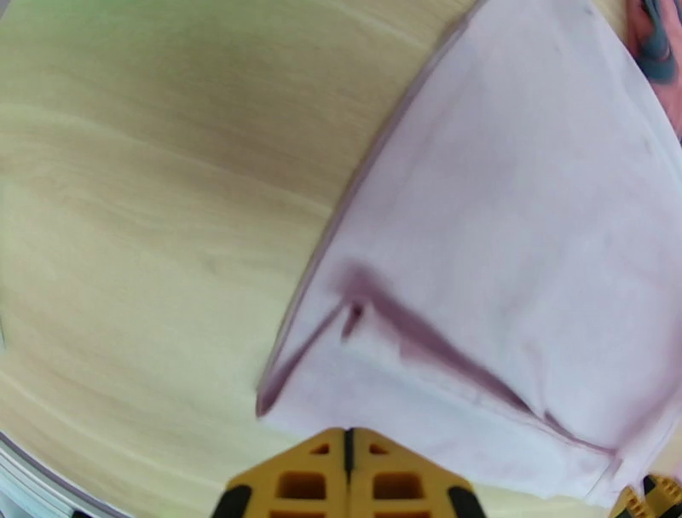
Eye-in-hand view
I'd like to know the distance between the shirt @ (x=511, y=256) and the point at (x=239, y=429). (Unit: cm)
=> 17.2 cm or so.
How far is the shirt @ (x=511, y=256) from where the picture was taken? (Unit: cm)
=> Around 17.0 cm.
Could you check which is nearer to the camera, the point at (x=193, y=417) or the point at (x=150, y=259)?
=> The closer one is the point at (x=150, y=259).
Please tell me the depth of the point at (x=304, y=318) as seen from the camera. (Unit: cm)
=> It's about 16.4 cm away.
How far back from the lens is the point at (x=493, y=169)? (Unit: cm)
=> Close to 15.8 cm.
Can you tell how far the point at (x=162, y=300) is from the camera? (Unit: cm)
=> The camera is 15.4 cm from the point at (x=162, y=300).
